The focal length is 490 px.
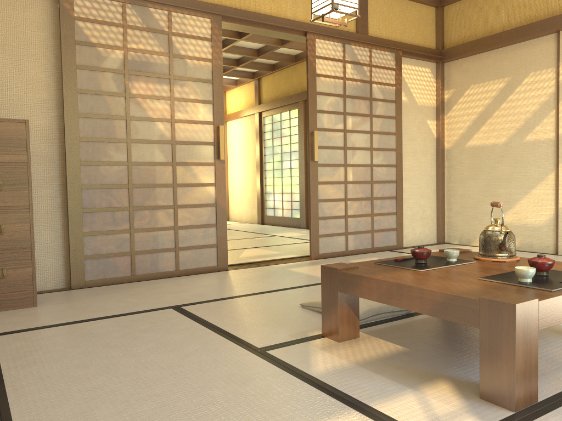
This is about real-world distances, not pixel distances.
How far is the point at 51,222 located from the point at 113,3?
1766mm

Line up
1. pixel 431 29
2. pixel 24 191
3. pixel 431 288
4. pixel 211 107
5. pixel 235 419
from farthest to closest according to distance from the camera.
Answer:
1. pixel 431 29
2. pixel 211 107
3. pixel 24 191
4. pixel 431 288
5. pixel 235 419

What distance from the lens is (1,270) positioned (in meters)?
3.00

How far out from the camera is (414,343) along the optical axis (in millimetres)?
2243

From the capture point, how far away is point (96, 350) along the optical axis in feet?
7.34

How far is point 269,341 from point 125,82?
2.54 metres

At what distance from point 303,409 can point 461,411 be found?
20.0 inches

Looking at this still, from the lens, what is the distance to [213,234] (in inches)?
170

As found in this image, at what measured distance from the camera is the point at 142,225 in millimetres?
3962

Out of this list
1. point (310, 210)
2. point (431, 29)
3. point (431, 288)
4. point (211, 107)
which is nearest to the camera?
point (431, 288)

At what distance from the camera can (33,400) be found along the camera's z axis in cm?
171

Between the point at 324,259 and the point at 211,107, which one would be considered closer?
the point at 211,107

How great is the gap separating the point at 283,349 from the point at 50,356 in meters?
1.04

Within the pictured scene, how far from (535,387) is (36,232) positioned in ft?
11.1

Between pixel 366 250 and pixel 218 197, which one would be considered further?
pixel 366 250

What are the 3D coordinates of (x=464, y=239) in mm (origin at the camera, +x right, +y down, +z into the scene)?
(2212, 348, 5881)

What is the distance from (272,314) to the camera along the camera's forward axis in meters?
2.80

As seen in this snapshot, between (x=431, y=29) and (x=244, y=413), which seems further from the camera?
(x=431, y=29)

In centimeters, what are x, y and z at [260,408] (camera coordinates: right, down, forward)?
(-7, 66, 162)

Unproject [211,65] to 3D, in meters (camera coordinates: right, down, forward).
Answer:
(-0.61, -1.27, 4.25)

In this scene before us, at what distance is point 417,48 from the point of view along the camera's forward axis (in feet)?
18.7

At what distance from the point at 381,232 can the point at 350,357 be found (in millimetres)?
3473

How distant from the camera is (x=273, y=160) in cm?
939
